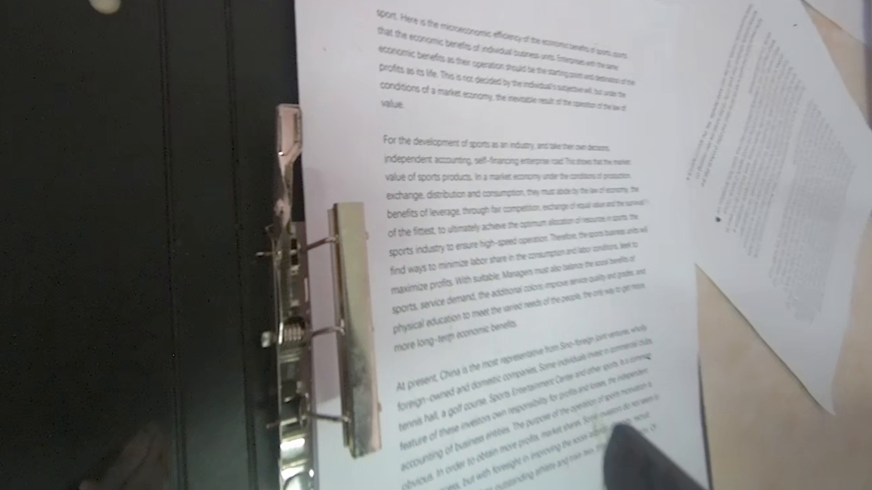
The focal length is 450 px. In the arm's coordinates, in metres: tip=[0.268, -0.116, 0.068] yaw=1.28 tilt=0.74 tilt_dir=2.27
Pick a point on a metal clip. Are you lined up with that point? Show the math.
Metal clip: at (292, 335)
Where the gripper would land if it went straight down: (298, 387)
Offset right in the picture ≈ -0.003 m
Offset up in the picture ≈ 0.016 m
Picture right, in the arm's axes = (cos(yaw), sin(yaw)) = (cos(1.28), sin(1.28)) = (0.287, 0.958)
Picture up, in the arm's axes = (-sin(yaw), cos(yaw)) = (-0.958, 0.287)
Move = offset right × picture right + offset up × picture up = -0.003 × (0.287, 0.958) + 0.016 × (-0.958, 0.287) = (-0.016, 0.002) m
Target = tip + move = (0.268, -0.116) + (-0.016, 0.002) = (0.252, -0.114) m
Distance to move = √((-0.016)² + 0.002²) = 0.016 m
Lined up (within 0.02 m)? 0.016 < 0.02, so yes
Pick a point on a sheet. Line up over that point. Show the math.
Sheet: at (488, 101)
Where the gripper would land if it went straight down: (298, 387)
Offset right in the picture ≈ 0.080 m
Offset up in the picture ≈ 0.099 m
Picture right, in the arm's axes = (cos(yaw), sin(yaw)) = (cos(1.28), sin(1.28)) = (0.287, 0.958)
Picture up, in the arm's axes = (-sin(yaw), cos(yaw)) = (-0.958, 0.287)
Move = offset right × picture right + offset up × picture up = 0.080 × (0.287, 0.958) + 0.099 × (-0.958, 0.287) = (-0.072, 0.105) m
Target = tip + move = (0.268, -0.116) + (-0.072, 0.105) = (0.196, -0.011) m
Distance to move = √((-0.072)² + 0.105²) = 0.127 m
Lined up to begin with (within 0.02 m)? 0.127 ≥ 0.02, so no
